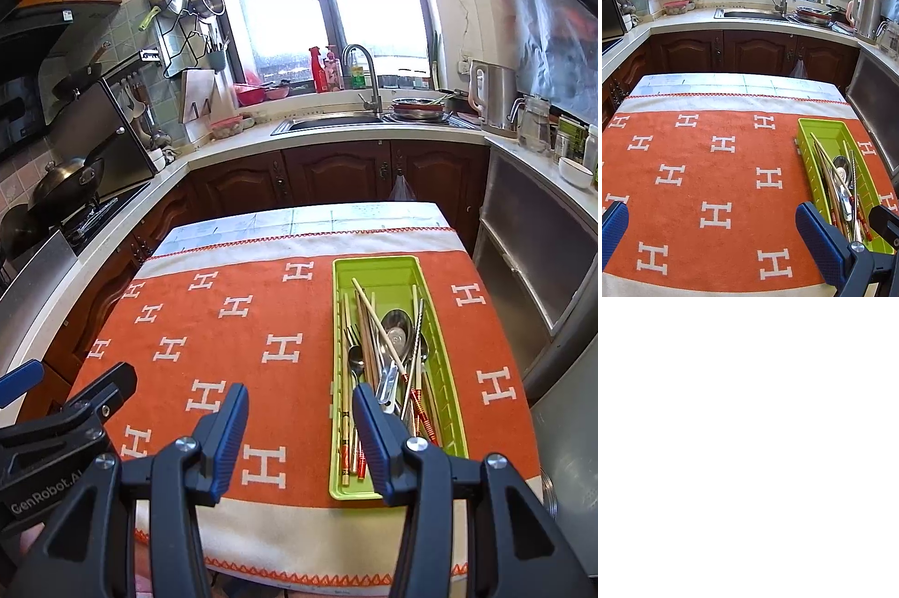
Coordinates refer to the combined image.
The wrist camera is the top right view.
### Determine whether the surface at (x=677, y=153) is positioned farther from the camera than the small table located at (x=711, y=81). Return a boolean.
false

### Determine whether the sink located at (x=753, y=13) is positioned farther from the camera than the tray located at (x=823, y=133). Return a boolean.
true

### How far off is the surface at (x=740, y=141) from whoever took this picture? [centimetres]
39.9

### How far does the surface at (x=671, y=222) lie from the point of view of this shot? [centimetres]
26.7

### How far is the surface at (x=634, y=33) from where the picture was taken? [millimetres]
654

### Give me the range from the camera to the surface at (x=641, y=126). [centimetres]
39.7

